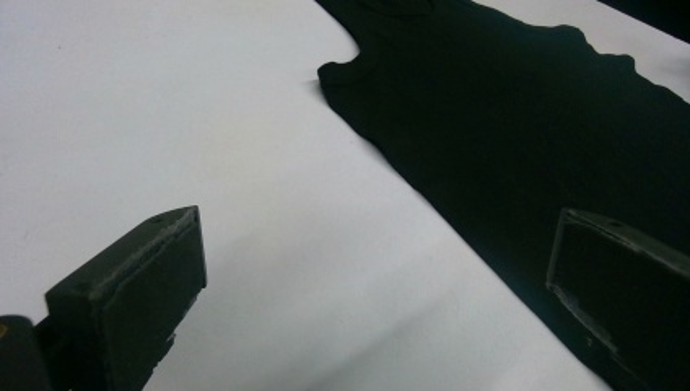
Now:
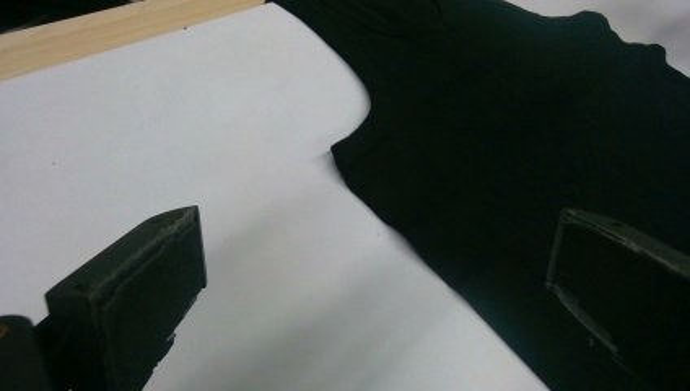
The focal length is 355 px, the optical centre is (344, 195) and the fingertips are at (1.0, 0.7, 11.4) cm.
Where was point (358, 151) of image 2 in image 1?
[343, 79]
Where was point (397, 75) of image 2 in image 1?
[387, 37]
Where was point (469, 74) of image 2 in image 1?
[453, 48]
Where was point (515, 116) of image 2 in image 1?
[491, 82]
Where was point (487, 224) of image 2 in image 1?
[456, 147]
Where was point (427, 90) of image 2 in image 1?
[412, 52]
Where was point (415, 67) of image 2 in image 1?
[404, 35]
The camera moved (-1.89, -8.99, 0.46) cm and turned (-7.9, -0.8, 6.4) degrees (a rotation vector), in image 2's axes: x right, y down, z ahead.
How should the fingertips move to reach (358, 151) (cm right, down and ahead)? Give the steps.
Same point in image 1: (343, 79)
Lens distortion: small
Without the rotation = (343, 79) rotated by (7.9, 0.8, -6.4) degrees = (332, 23)
Shift in y = 23 - 151 = -128 px
Pixels from centre = 23 - 195 = -172 px
Depth = (focal length * move down - pixels from centre * move ahead) / shift = (355 * (-8.99) - (-172) * 0.46) / (-128) = (-3191.45 - (-79.12)) / (-128) = -3112.33 / (-128) = 24.3 cm
Right of the camera = (x - centre x) * depth / focal length = (358 - 344) * 24.3 / 355 = 1.0 cm
Down from the camera = (y - centre y) * depth / focal length = (151 - 195) * 24.3 / 355 = -3.0 cm
Offset = (right, down, depth) - fingertips = (1.0, -3.0, 24.3) - (1.0, 0.7, 11.4) = (0.0, -3.7, 12.9) cm
If I closed now, would that point be between the fingertips? no
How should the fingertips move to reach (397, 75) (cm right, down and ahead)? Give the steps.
Same point in image 1: (387, 37)
Lens distortion: small
Without the rotation = (387, 37) rotated by (7.9, 0.8, -6.4) degrees = (373, -31)
Shift in y = -31 - 75 = -106 px
Pixels from centre = -31 - 195 = -226 px
Depth = (focal length * move down - pixels from centre * move ahead) / shift = (355 * (-8.99) - (-226) * 0.46) / (-106) = (-3191.45 - (-103.96)) / (-106) = -3087.49 / (-106) = 29.1 cm
Right of the camera = (x - centre x) * depth / focal length = (397 - 344) * 29.1 / 355 = 4.3 cm
Down from the camera = (y - centre y) * depth / focal length = (75 - 195) * 29.1 / 355 = -9.8 cm
Offset = (right, down, depth) - fingertips = (4.3, -9.8, 29.1) - (1.0, 0.7, 11.4) = (3.3, -10.5, 17.7) cm
If I closed now, would that point be between the fingertips? no
